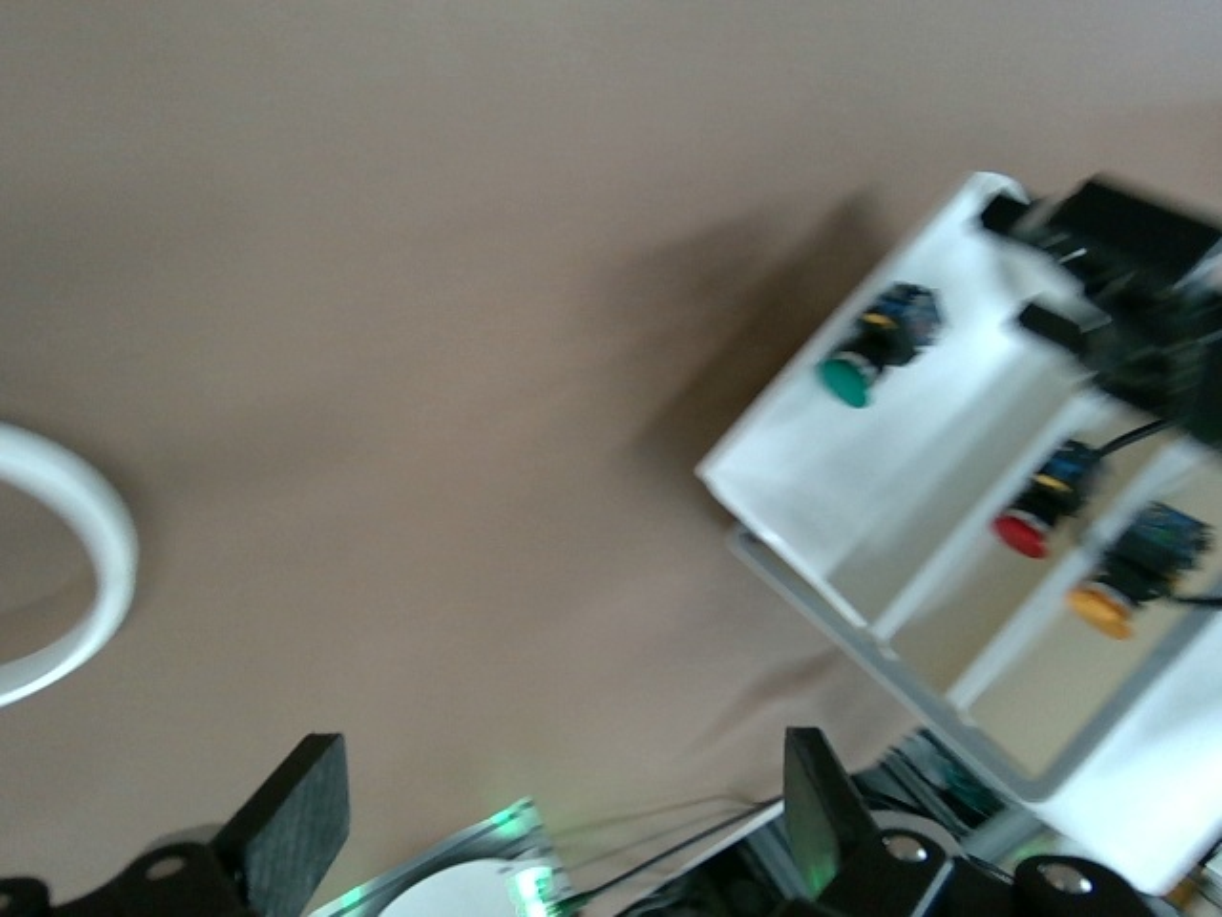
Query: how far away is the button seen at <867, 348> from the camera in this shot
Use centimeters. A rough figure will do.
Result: 46 cm
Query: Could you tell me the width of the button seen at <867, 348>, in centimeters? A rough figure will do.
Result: 4 cm
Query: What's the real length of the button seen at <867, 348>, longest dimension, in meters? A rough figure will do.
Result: 0.09 m
